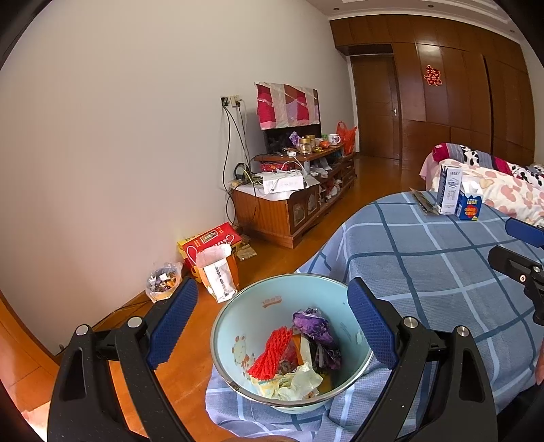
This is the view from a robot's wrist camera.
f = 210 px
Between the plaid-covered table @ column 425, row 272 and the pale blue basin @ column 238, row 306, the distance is 31.5 cm.
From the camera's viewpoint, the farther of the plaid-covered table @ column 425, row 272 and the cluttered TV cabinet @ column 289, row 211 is the cluttered TV cabinet.
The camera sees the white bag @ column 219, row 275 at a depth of 100.4 cm.
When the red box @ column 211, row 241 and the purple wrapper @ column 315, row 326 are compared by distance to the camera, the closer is the purple wrapper.
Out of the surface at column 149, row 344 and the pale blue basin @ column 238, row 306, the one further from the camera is the pale blue basin @ column 238, row 306.
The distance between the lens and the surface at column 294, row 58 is 177.3 cm.
